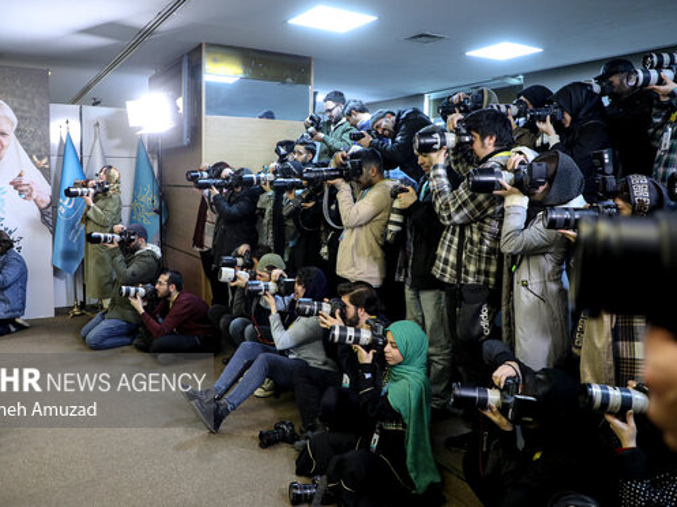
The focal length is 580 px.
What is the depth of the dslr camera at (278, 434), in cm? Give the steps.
Opposite edges: (257, 438), (296, 431)
Real size ≈ 21.7 cm
Apparent size = √((296 − 257)² + (438 − 431)²) = 40 px
Depth = focal length × real size / apparent size = 580 × 21.7 / 40 = 314.6 cm
